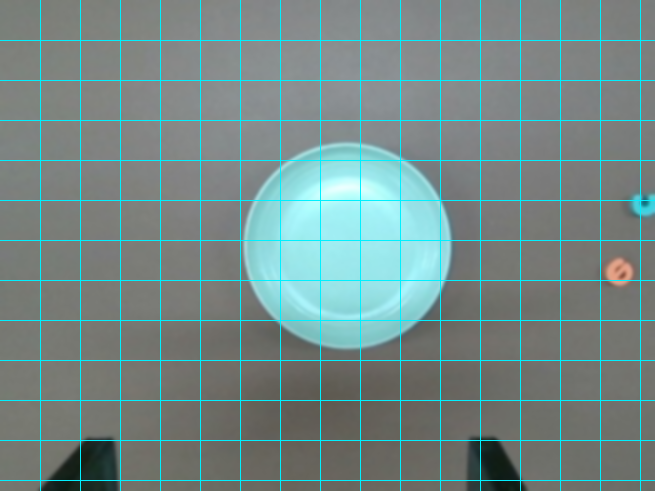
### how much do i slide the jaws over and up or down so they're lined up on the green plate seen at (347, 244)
Right by 2.5 centimeters, up by 0.7 centimeters

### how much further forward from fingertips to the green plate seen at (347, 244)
42.1 centimeters

